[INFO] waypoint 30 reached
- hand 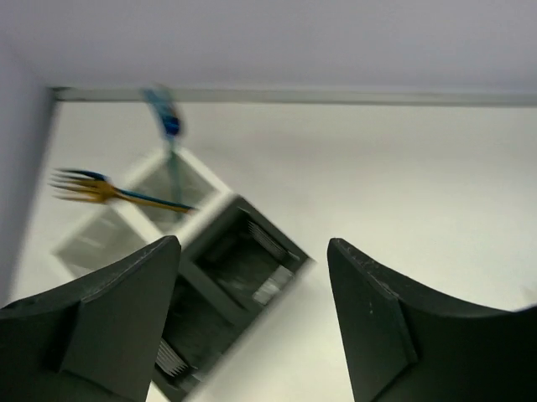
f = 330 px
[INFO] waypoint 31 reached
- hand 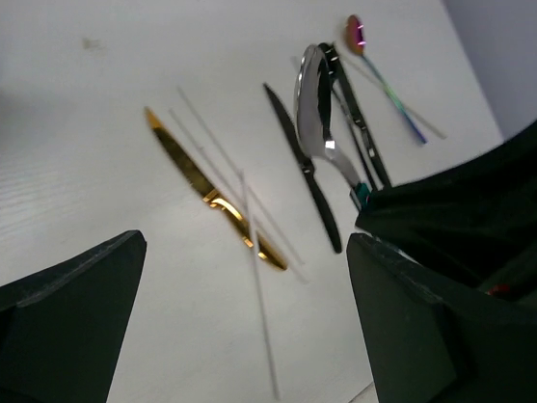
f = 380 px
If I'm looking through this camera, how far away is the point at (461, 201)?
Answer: about 8.0 inches
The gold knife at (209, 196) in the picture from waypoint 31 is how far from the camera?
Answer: about 14.8 inches
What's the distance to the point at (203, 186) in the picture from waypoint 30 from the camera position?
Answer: about 15.1 inches
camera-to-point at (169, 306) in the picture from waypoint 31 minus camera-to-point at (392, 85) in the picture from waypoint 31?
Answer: about -8.5 inches
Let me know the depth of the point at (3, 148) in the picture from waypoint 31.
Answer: about 11.8 inches
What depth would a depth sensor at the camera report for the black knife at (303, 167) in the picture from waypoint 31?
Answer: about 17.3 inches
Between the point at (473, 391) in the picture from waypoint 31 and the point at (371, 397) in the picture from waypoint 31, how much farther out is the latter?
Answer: about 14.0 inches
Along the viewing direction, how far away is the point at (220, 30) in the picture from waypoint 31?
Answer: about 16.8 inches
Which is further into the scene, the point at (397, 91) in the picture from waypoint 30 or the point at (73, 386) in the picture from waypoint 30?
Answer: the point at (397, 91) in the picture from waypoint 30
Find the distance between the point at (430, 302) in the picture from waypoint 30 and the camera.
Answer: about 2.9 inches
